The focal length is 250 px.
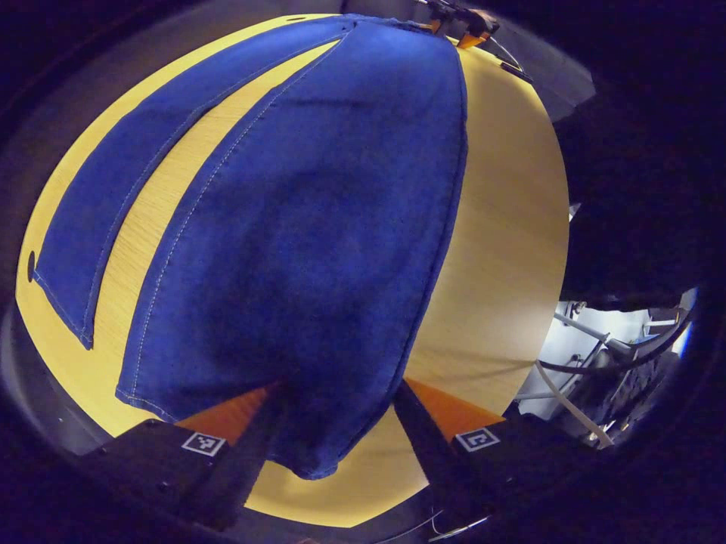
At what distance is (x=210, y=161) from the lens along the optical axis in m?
0.142

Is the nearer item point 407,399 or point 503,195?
point 407,399

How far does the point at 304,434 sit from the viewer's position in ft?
0.379

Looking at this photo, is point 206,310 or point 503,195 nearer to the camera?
point 206,310

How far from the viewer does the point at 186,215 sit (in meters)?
0.136

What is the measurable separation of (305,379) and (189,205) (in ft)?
0.522

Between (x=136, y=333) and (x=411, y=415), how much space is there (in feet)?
0.668

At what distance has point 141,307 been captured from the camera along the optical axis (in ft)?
0.405

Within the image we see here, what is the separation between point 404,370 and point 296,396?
2.62 inches

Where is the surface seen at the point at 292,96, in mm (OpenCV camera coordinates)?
(-56, -178, 154)

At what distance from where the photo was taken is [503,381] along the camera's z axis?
0.455 feet

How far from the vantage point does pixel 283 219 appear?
0.452ft

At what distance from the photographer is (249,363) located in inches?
4.84

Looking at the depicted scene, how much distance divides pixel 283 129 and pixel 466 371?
23.5 centimetres

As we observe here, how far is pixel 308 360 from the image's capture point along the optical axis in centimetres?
12.6

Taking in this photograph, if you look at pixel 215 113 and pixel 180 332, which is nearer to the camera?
pixel 180 332

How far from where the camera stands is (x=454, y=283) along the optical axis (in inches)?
5.66

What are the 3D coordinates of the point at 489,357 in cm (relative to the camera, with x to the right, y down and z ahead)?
(8.8, 6.4, 14.0)

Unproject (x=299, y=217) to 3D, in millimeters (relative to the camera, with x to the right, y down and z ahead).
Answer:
(-38, -38, 138)

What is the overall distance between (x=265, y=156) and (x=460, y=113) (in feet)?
0.583

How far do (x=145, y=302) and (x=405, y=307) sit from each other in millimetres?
186
